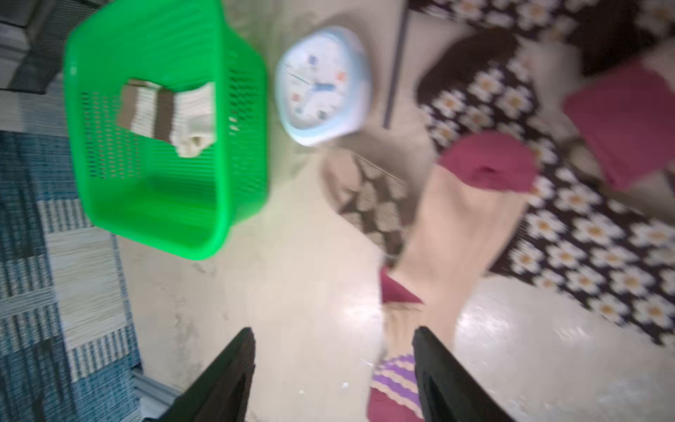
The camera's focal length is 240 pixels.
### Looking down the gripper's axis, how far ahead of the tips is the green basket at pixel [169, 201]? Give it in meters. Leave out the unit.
0.323

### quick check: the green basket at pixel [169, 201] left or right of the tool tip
left

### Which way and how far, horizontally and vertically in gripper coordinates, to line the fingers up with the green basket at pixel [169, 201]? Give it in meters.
left 0.298, then down 0.091

